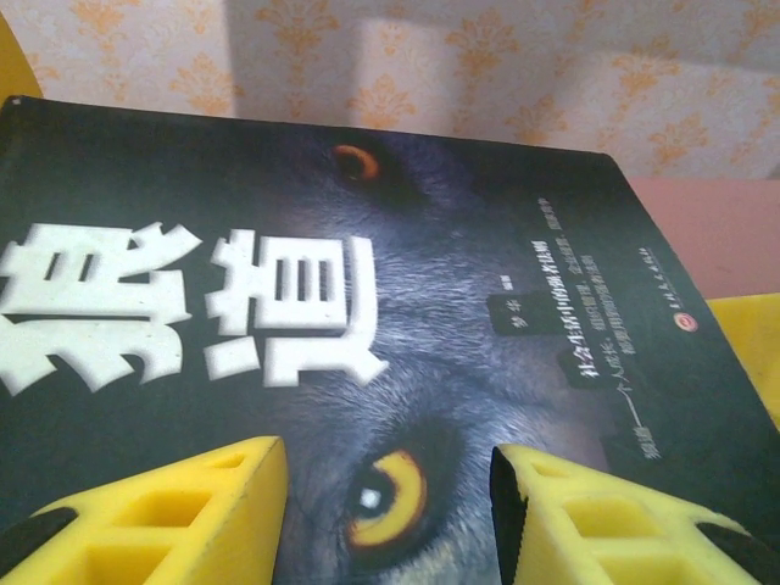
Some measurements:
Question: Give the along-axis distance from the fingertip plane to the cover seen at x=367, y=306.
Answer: About 2.0 in, forward only.

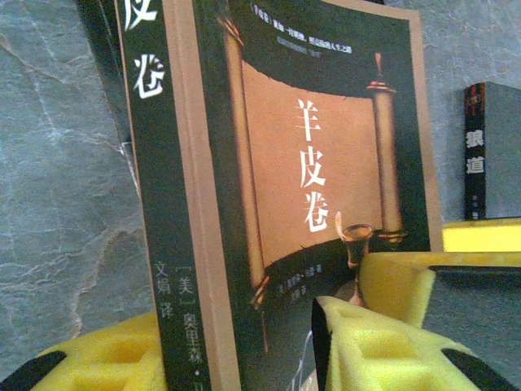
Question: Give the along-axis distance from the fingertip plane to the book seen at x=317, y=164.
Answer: About 1.9 in, forward only.

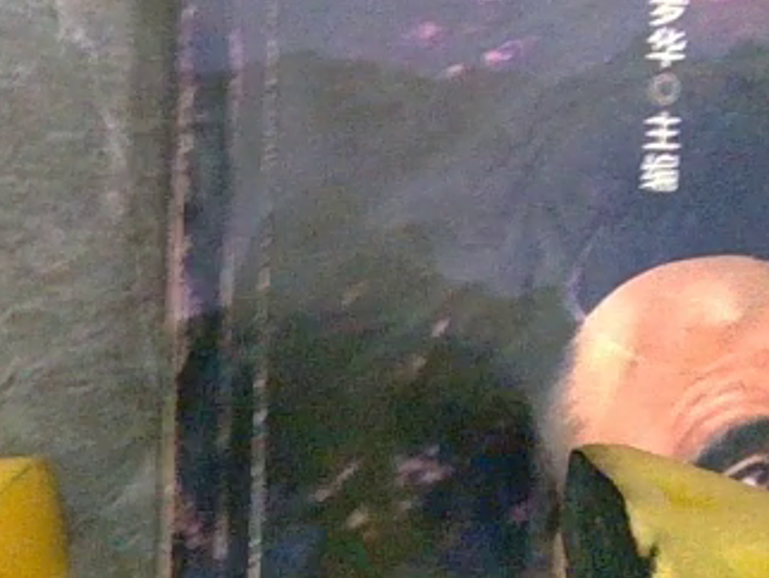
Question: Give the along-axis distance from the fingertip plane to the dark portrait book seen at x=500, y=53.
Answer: About 1.0 in, forward only.

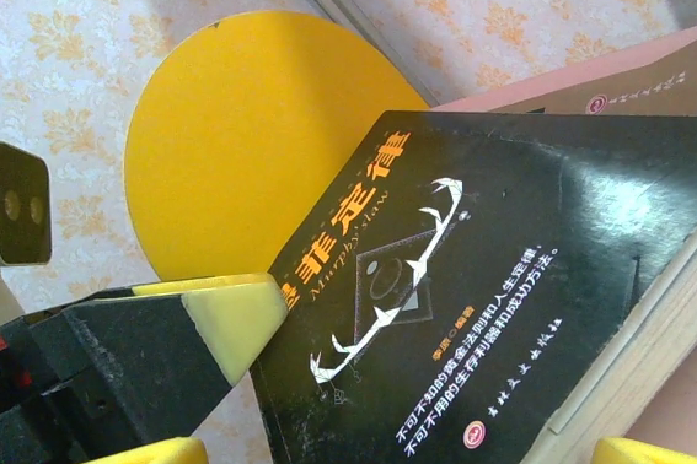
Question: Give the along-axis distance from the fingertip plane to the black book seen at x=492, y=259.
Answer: About 2.1 in, forward only.

